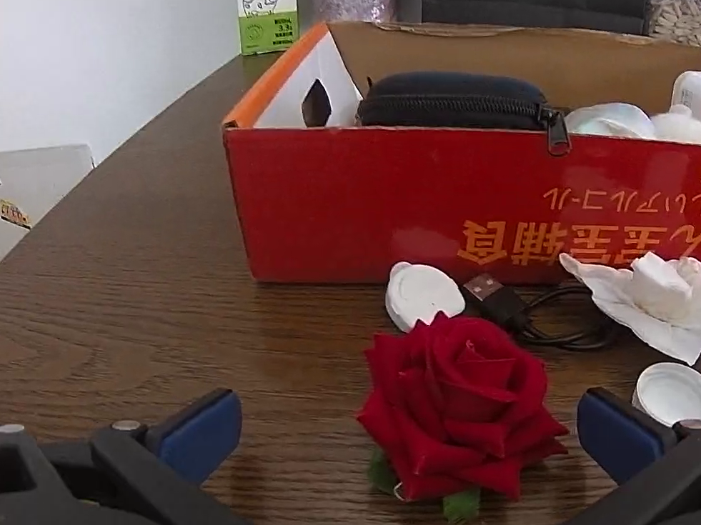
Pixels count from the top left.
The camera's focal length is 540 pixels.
<question>Seen from the camera, does the red cardboard box @ column 336, row 201 have to move closer or farther to get over to the red fabric rose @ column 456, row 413?</question>
<answer>closer</answer>
<question>In the picture, would the red cardboard box @ column 336, row 201 be moved right or left to get to the red fabric rose?</question>
<answer>right</answer>
<question>The black zip pouch is the goal: which vertical direction on screen gets the red fabric rose there?</question>
<answer>up</answer>
<question>Would the red fabric rose be too wide for fingers opened to 4 in? Yes or no?</question>
<answer>No.</answer>
<question>On screen, must the red fabric rose move down or up to reach the red cardboard box @ column 336, row 201?</question>
<answer>up</answer>
